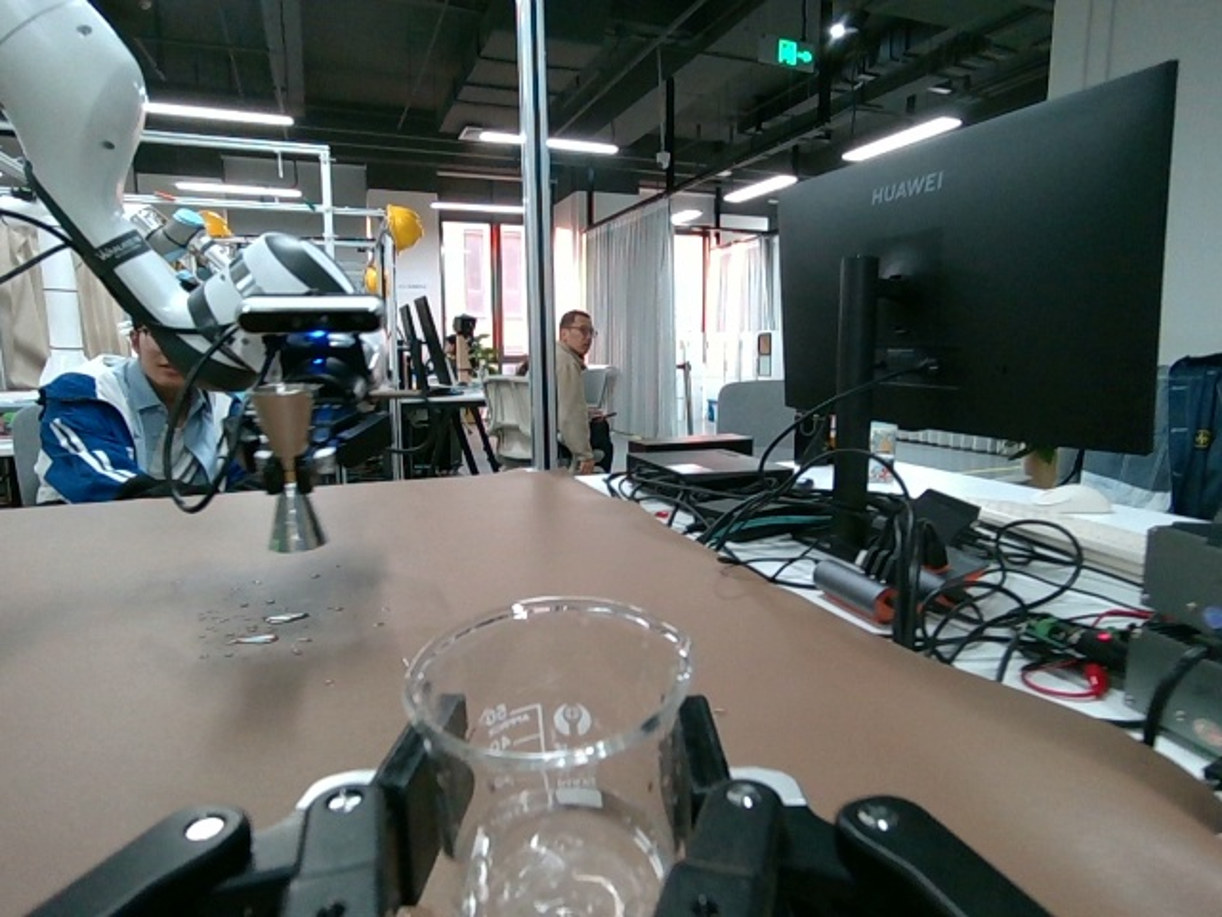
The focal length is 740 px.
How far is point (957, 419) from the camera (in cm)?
79.0
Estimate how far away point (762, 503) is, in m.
0.89
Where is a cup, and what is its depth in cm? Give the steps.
Position in the image: (562, 784)
Edges: (430, 757), (682, 757)
Size in the image = 682 - 430 = 252 px
Actual size ~ 4.6 cm
Depth = focal length * actual size / size in the image = 740 * 4.6 / 252 = 13.5 cm
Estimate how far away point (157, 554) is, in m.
0.82
